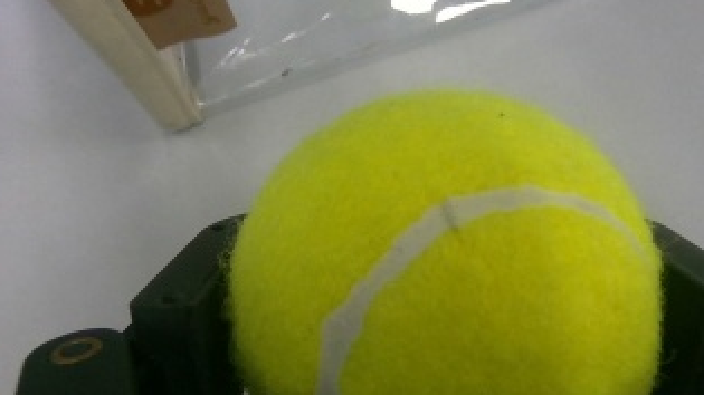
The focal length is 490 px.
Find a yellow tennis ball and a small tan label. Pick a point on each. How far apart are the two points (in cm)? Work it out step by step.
Yellow tennis ball: pixel (445, 264), depth ≈ 5.9 cm
Small tan label: pixel (184, 14), depth ≈ 9.6 cm
Difference in the image plane ≈ 6.9 cm
Depth difference = 9.6 - 5.9 = 3.7 cm
Straight-line distance = sqrt(difference in the image plane^2 + depth difference^2) = sqrt(6.9^2 + 3.7^2) = 7.8 cm
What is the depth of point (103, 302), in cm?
12.5
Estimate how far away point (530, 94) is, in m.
0.12
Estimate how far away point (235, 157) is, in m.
0.13
